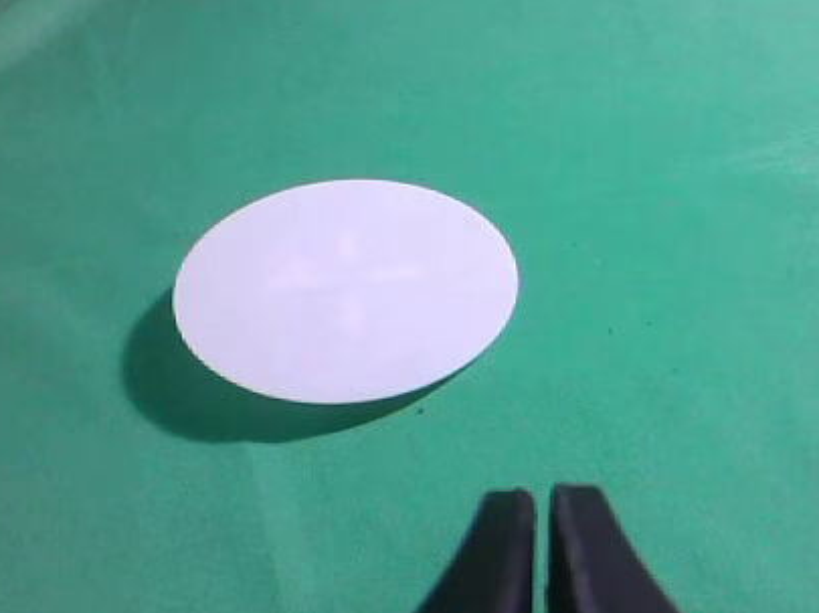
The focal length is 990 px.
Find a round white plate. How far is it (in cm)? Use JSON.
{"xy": [340, 290], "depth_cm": 34.6}
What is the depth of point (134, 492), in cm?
29.2
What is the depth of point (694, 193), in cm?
37.9
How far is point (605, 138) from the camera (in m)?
0.417
